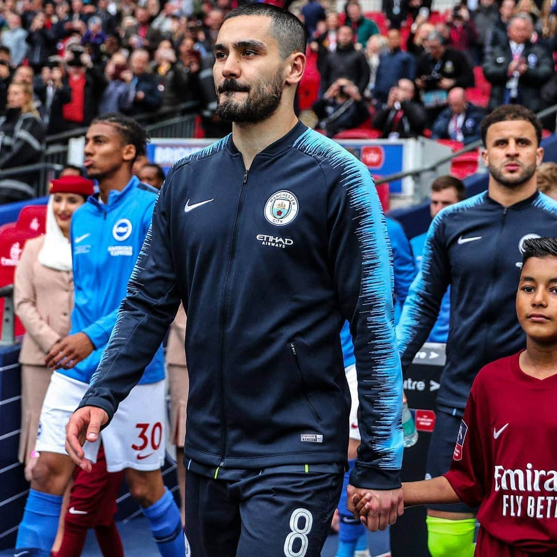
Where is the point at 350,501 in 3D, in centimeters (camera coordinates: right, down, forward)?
(21, 64, 297)

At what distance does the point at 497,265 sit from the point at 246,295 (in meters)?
1.88

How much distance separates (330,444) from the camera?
3.04m

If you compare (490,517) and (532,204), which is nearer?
(490,517)

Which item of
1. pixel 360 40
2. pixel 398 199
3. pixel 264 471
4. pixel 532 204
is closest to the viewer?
pixel 264 471

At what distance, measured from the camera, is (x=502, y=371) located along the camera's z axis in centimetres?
357

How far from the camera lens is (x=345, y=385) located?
3.18 m

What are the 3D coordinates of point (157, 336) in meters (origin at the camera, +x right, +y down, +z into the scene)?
(-0.39, 0.19, 3.34)

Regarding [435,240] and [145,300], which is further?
[435,240]

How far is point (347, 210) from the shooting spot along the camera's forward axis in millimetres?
3041

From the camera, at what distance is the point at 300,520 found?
9.75ft

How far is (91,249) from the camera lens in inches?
205

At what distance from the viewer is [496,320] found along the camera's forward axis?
4.54 meters

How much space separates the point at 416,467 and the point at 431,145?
8.28m

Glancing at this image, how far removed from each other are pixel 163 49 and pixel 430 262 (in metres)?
13.5

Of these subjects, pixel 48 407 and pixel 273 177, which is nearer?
pixel 273 177

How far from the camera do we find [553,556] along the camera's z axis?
3.32 metres

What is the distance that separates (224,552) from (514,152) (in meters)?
2.49

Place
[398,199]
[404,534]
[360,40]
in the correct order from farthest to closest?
[360,40] > [398,199] > [404,534]

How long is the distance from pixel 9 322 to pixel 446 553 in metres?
3.14

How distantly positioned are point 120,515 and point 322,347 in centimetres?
440

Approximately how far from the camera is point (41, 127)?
1290 cm

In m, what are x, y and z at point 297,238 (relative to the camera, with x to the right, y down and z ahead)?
(0.06, -0.12, 3.04)
